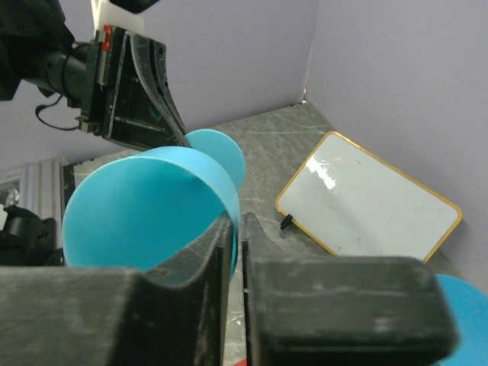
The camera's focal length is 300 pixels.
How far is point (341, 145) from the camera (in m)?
0.638
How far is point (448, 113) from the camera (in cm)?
52.5
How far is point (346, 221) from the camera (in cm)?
60.4
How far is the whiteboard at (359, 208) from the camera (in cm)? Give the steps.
Actual span ≈ 29.8 cm
Edge pixels: (298, 170), (433, 253)
Span in the image = √((433 - 298)² + (253 - 170)²) = 158 px
Depth = focal length × actual span / span in the image = 300 × 29.8 / 158 = 56.6 cm
